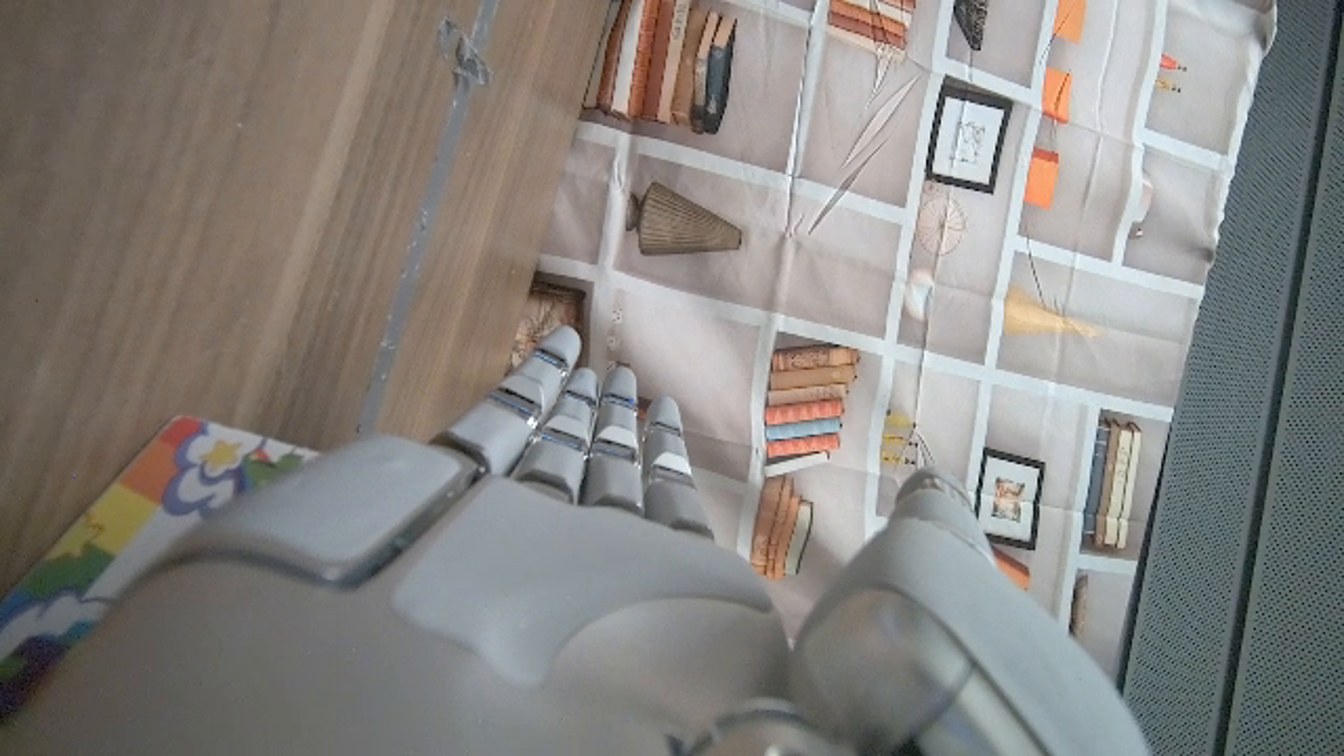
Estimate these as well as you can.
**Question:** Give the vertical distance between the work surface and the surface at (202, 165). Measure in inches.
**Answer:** ~0.0 inches

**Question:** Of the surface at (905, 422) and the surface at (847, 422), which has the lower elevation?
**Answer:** The surface at (847, 422)

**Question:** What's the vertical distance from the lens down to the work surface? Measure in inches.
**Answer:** ~5.0 inches

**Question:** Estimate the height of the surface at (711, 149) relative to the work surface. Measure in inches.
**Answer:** ~6.0 inches

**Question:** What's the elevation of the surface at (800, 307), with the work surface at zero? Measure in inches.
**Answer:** ~12.0 inches

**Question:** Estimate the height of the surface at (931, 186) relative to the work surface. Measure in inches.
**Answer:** ~16.8 inches

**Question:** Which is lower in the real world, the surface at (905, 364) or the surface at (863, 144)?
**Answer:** The surface at (863, 144)

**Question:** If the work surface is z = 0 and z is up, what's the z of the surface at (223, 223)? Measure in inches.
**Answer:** ~0.0 inches

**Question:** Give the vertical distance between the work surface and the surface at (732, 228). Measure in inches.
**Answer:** ~7.9 inches

